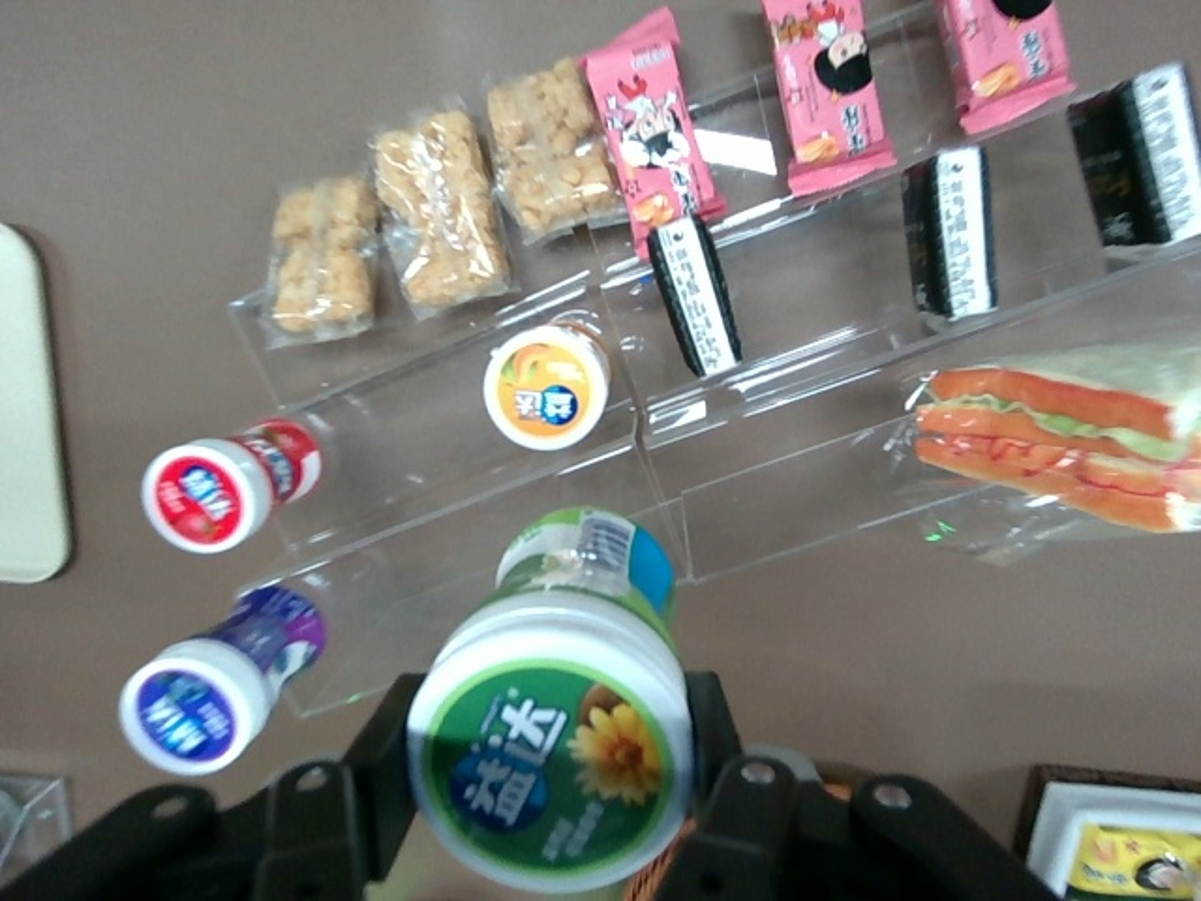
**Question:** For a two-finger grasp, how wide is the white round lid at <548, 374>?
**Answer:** About 0.056 m.

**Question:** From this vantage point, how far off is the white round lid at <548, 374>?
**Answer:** About 0.323 m.

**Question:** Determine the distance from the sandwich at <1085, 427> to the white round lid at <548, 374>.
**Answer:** About 0.209 m.

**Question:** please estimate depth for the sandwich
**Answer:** About 0.255 m.

